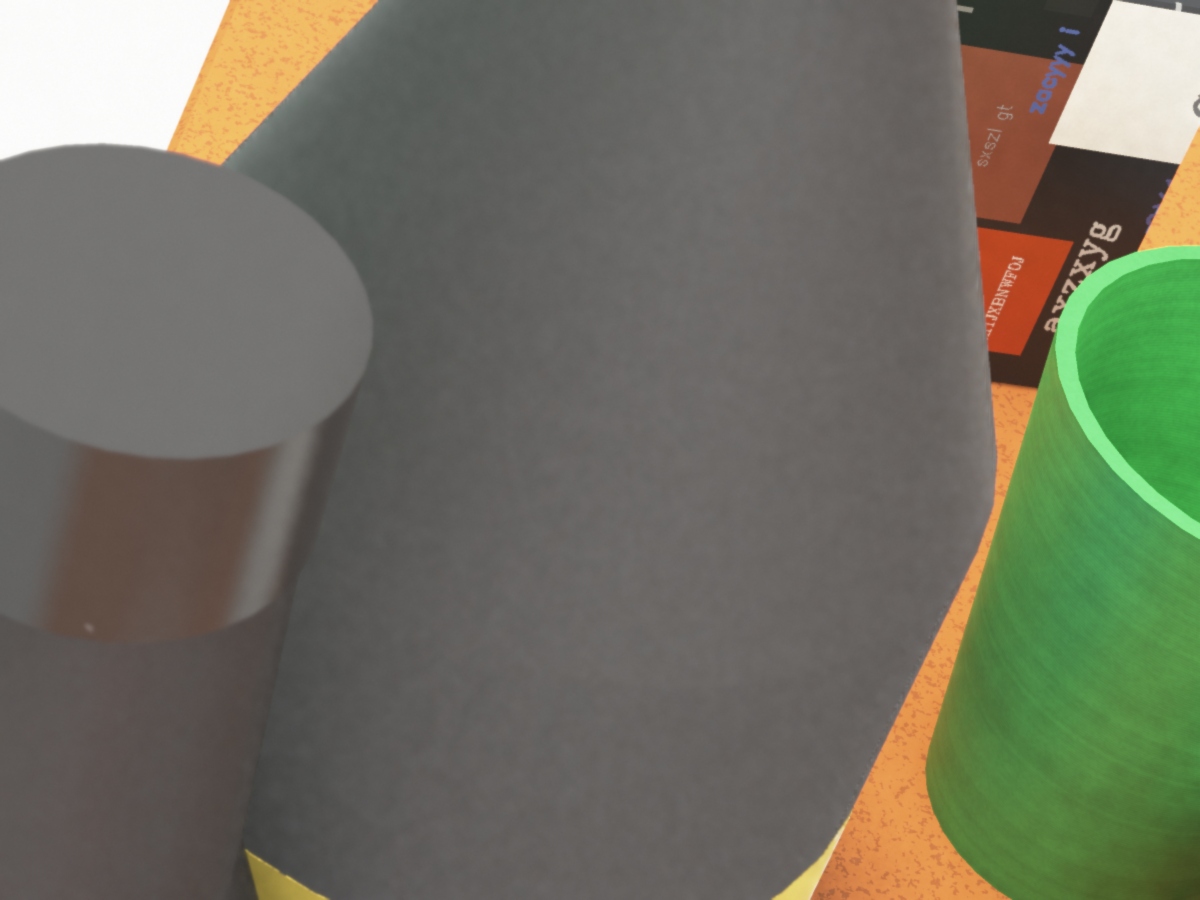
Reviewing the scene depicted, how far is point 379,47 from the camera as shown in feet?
0.85

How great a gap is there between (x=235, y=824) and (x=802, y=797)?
64mm

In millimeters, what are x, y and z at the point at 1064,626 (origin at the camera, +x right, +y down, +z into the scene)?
(67, 26, 469)

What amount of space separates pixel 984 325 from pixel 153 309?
0.09 meters

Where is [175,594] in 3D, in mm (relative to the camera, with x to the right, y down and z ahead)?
(-27, 9, 208)

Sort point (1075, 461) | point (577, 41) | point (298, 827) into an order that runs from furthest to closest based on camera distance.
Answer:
point (1075, 461) > point (298, 827) > point (577, 41)

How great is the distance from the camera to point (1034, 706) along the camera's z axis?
0.48 meters

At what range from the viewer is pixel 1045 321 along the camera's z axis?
58.9 centimetres

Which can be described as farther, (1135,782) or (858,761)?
(1135,782)

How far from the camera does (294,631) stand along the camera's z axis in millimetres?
265

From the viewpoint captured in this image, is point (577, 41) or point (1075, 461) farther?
point (1075, 461)

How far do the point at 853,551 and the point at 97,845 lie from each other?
70 mm

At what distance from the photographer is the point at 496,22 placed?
248mm

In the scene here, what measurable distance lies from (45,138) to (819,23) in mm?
1340

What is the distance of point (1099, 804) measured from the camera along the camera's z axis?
19.08 inches

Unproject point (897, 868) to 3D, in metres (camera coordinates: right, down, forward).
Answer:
(0.047, 0.065, 0.507)

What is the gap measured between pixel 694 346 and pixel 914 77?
2.7cm

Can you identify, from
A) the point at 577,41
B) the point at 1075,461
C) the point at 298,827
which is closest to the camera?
the point at 577,41

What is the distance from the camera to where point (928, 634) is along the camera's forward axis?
0.916 ft

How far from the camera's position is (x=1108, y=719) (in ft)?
1.55

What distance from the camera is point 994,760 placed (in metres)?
0.49

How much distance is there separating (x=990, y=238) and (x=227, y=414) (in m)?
0.38
